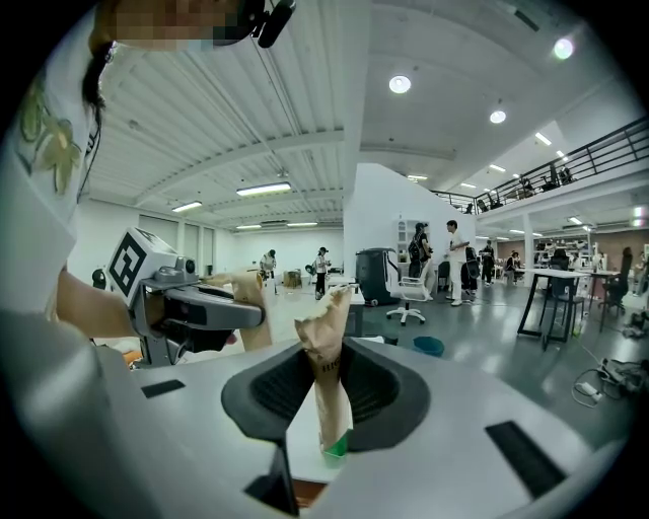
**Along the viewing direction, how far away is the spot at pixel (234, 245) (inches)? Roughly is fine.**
The depth is 210in.

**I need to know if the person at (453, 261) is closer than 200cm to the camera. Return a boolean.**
False

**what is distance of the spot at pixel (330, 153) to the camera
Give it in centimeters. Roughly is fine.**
Roughly 236cm from the viewpoint.

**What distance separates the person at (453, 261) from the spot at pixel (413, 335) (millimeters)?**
Somewhere around 2149mm.

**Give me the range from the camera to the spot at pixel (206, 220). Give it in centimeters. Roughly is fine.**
470cm from the camera.

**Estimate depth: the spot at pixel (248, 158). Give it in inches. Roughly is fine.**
Maybe 78in.

